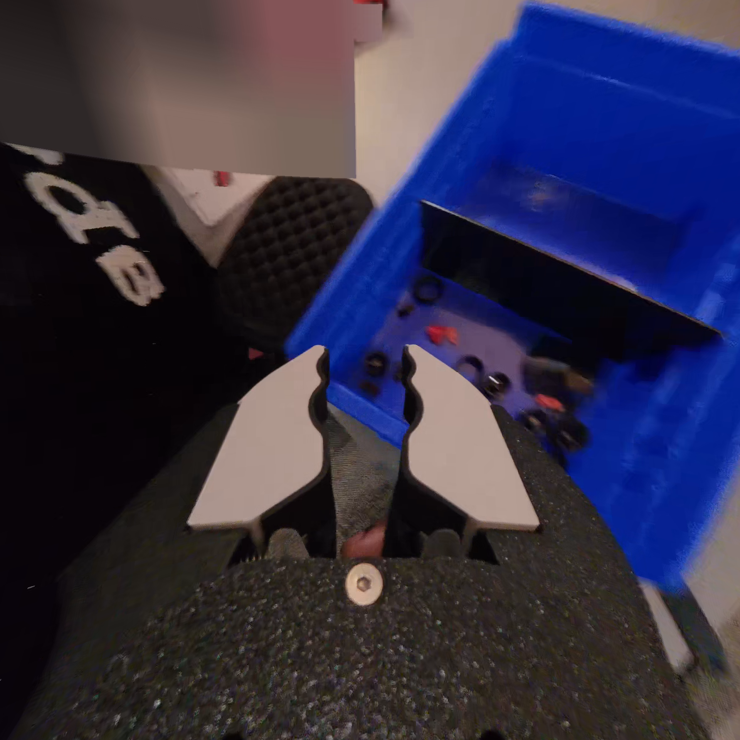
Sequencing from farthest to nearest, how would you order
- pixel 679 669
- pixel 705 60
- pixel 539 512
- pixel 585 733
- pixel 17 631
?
1. pixel 679 669
2. pixel 705 60
3. pixel 17 631
4. pixel 539 512
5. pixel 585 733

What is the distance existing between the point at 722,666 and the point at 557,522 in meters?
0.289

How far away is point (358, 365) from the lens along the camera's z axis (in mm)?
271

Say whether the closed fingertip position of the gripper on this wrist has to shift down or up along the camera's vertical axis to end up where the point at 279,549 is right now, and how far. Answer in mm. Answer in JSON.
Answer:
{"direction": "down", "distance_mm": 42}

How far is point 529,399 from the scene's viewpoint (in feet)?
0.814

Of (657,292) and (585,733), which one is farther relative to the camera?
(657,292)

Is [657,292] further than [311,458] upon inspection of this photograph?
Yes

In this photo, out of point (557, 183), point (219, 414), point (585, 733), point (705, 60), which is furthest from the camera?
point (557, 183)

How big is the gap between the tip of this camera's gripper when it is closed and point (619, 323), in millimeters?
182

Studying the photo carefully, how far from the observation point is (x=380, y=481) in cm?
32.8

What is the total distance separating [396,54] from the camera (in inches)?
13.36

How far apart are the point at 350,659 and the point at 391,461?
217 mm

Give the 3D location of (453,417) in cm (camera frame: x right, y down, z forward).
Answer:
(2.4, 1.4, 8.9)

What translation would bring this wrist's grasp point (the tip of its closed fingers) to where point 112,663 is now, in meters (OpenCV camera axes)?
(-0.033, 0.048, -0.103)

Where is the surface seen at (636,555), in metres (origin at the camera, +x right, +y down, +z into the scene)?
(0.129, 0.090, 0.151)

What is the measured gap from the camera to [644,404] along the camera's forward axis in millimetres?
200

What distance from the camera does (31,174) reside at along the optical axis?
0.172 m

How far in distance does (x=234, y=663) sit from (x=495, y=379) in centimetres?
23.7

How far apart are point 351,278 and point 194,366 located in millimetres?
174

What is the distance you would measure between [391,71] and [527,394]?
1.207 feet

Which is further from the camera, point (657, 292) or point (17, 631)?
point (657, 292)

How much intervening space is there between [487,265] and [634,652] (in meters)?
0.226

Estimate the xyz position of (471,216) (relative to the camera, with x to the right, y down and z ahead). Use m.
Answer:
(0.094, -0.142, 0.287)

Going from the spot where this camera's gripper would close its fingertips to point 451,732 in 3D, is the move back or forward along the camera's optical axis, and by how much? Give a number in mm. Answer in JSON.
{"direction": "back", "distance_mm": 107}

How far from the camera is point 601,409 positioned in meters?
0.238

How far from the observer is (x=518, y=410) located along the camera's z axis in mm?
247

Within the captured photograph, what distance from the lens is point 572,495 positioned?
0.069 meters
